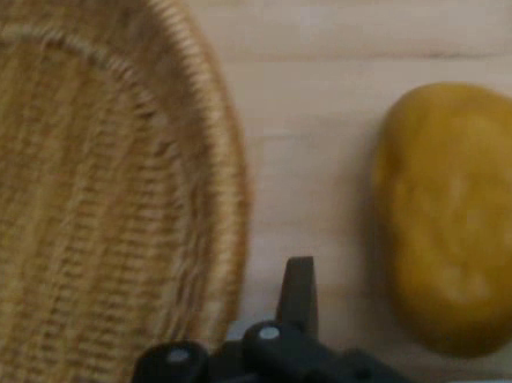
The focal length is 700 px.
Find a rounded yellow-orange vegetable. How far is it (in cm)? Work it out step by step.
Location: (462, 216)
Opposite edges: (439, 83), (486, 353)
Apparent size = √((486 − 439)² + (353 − 83)²) = 274 px
Real size ≈ 8.8 cm
Distance = focal length × real size ÷ apparent size = 700 × 8.8 ÷ 274 = 22.5 cm
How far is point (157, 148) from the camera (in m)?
0.281
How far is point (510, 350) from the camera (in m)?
0.255
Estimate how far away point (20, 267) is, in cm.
28.4
